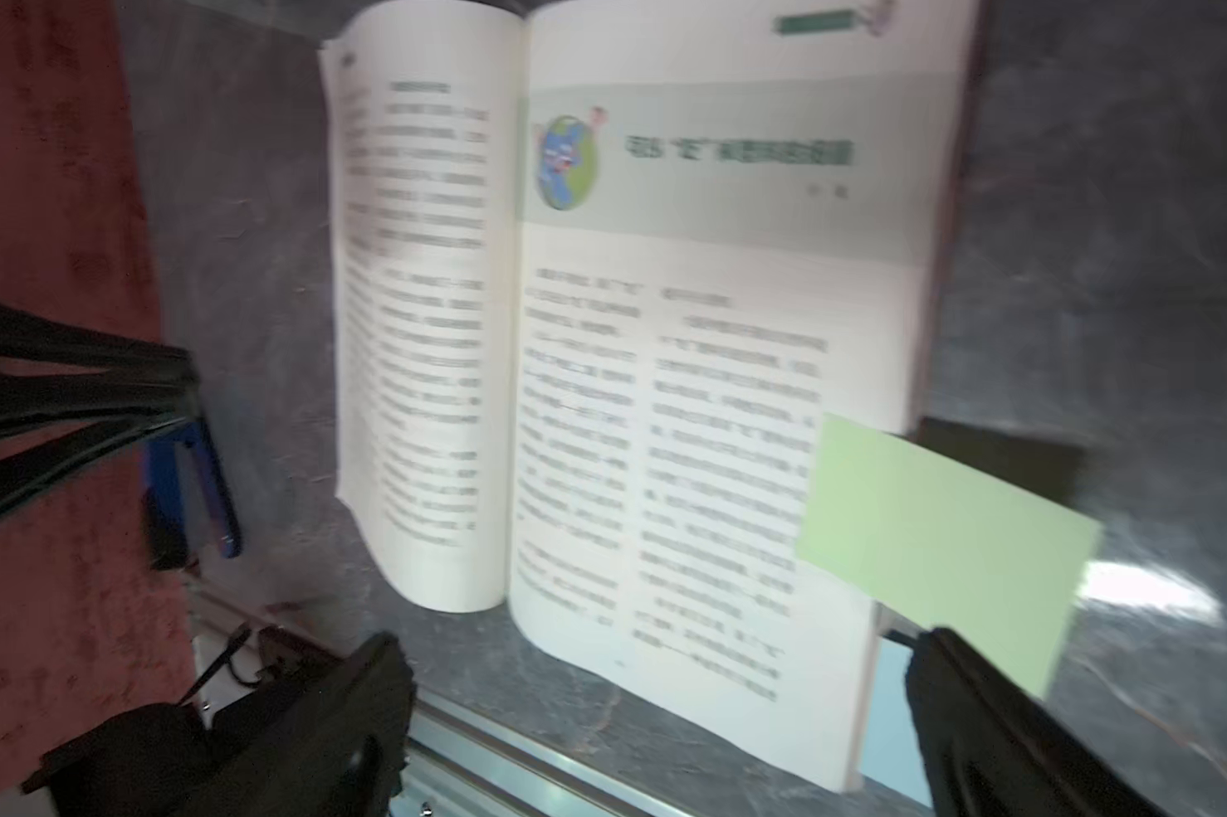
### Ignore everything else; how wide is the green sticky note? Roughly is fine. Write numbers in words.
Two inches

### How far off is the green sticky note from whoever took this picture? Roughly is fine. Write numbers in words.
Seven inches

